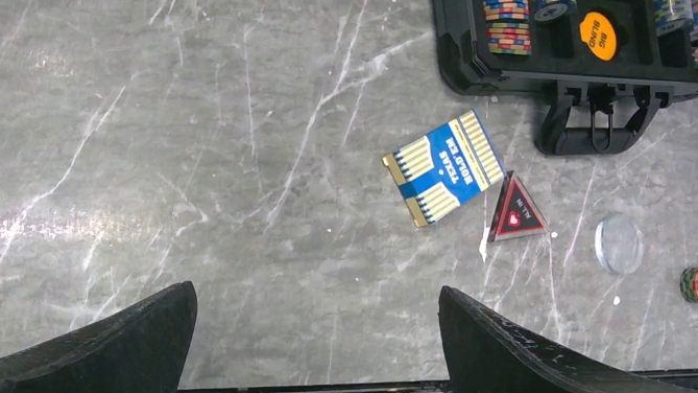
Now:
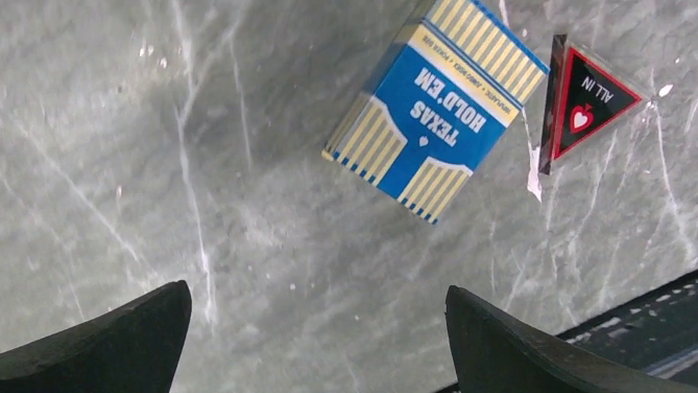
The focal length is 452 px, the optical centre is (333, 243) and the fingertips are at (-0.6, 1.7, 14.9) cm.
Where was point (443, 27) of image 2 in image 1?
[465, 126]
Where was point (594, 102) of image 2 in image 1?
[521, 214]
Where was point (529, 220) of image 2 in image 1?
[476, 271]
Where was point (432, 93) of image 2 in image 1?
[452, 151]
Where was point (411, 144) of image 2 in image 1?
[435, 170]
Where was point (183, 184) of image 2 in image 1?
[304, 131]
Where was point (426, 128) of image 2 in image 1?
[444, 166]
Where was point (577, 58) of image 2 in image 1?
[516, 186]
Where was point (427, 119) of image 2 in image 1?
[446, 162]
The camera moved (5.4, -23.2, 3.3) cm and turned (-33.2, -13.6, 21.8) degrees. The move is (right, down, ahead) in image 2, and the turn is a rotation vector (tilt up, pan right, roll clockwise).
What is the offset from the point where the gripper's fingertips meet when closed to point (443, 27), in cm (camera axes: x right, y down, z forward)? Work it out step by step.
Match in image 1: (465, 126)
Lens distortion: small
With the camera's turn undone = (465, 126) rotated by (33.2, 13.6, -21.8) degrees = (538, -408)
Disparity in y = -408 − 27 = -435 px
Pixels from centre = -408 − 243 = -651 px
Depth = (focal length × move down − pixels from centre × move ahead) ÷ disparity = (452 × (-23.2) − (-651) × 3.3) ÷ (-435) = (-10486.4 − (-2148.3)) ÷ (-435) = -8338.1 ÷ (-435) = 19.2 cm
Right of the camera = (x − centre x) × depth ÷ focal length = (443 − 333) × 19.2 ÷ 452 = 4.7 cm
Down from the camera = (y − centre y) × depth ÷ focal length = (27 − 243) × 19.2 ÷ 452 = -9.2 cm
From the fingertips = (right, down, depth) − fingertips = (4.7, -9.2, 19.2) − (-0.6, 1.7, 14.9) = (5.3, -10.9, 4.3) cm
Between the fingers? no
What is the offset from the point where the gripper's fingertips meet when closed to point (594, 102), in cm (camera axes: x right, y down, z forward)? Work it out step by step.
Match in image 1: (521, 214)
Lens distortion: small
With the camera's turn undone = (521, 214) rotated by (33.2, 13.6, -21.8) degrees = (655, -273)
Disparity in y = -273 − 102 = -375 px
Pixels from centre = -273 − 243 = -516 px
Depth = (focal length × move down − pixels from centre × move ahead) ÷ disparity = (452 × (-23.2) − (-516) × 3.3) ÷ (-375) = (-10486.4 − (-1702.8)) ÷ (-375) = -8783.6 ÷ (-375) = 23.4 cm
Right of the camera = (x − centre x) × depth ÷ focal length = (594 − 333) × 23.4 ÷ 452 = 13.5 cm
Down from the camera = (y − centre y) × depth ÷ focal length = (102 − 243) × 23.4 ÷ 452 = -7.3 cm
From the fingertips = (right, down, depth) − fingertips = (13.5, -7.3, 23.4) − (-0.6, 1.7, 14.9) = (14.1, -9.0, 8.5) cm
Between the fingers? no
